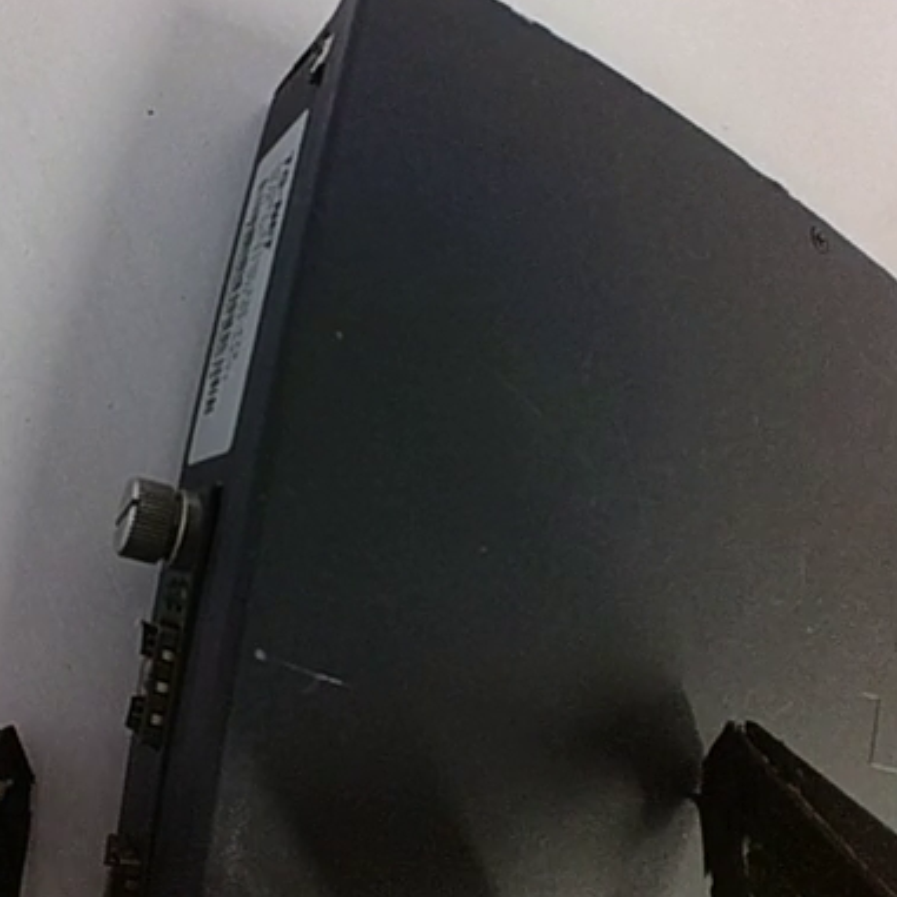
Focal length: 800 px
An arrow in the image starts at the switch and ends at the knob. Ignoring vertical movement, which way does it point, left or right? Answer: left
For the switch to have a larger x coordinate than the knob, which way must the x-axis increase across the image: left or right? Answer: right
